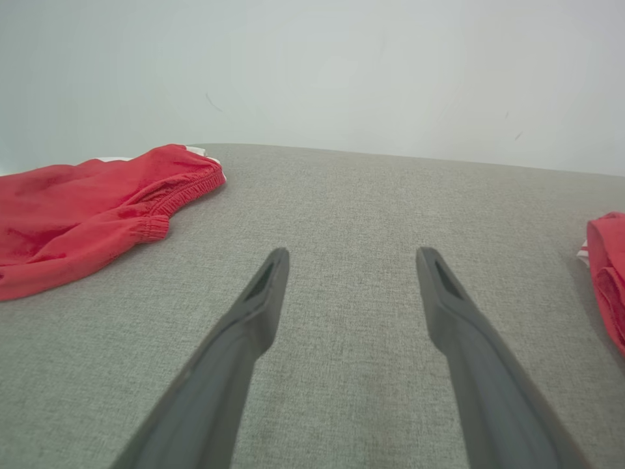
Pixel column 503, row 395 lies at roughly 0.056 m from the camera.
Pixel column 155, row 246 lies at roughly 0.274 m from the camera.
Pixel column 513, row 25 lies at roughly 0.469 m from the camera.
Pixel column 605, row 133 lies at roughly 0.512 m from the camera.
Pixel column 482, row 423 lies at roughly 0.057 m from the camera.
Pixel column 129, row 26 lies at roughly 0.594 m from the camera.
